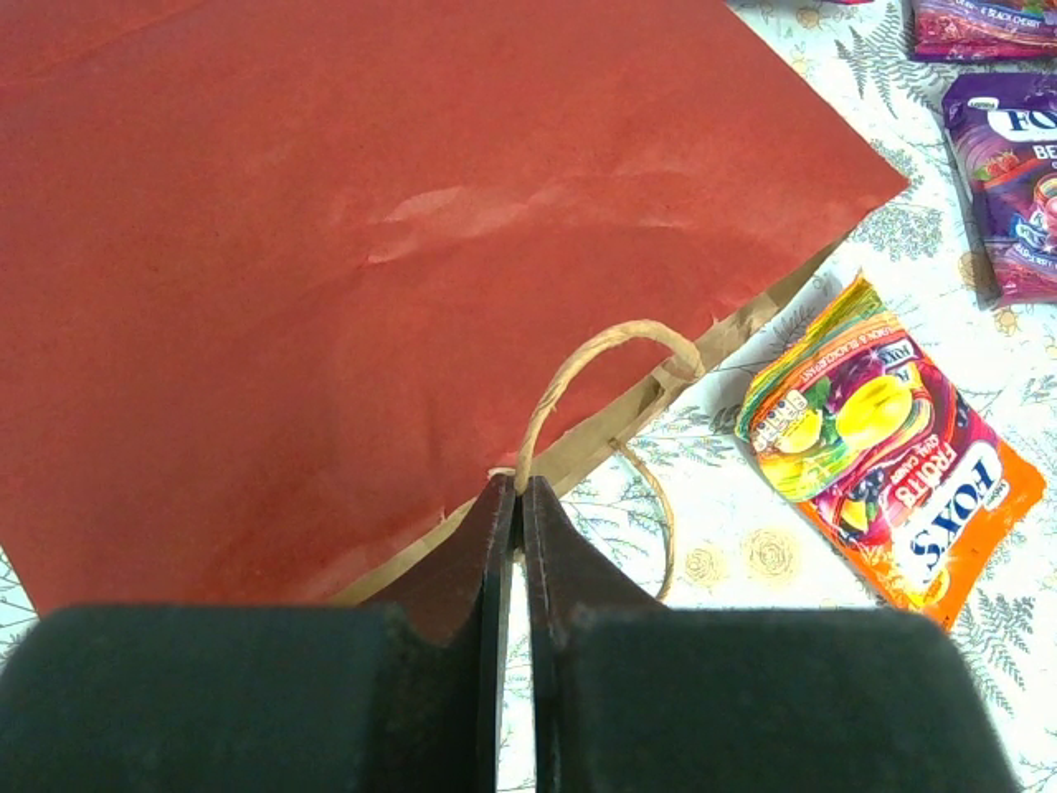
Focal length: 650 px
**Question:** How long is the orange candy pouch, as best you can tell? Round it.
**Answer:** 7 inches

